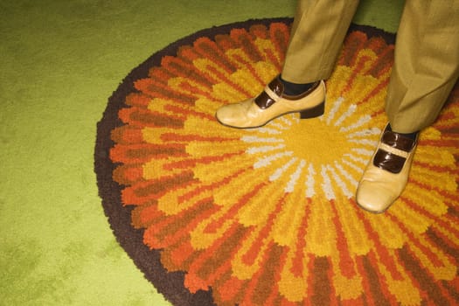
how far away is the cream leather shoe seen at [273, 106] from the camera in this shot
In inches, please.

approx. 44.0 in

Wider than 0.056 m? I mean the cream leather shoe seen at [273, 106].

yes

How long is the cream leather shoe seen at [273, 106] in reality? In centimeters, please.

approx. 28.0 cm

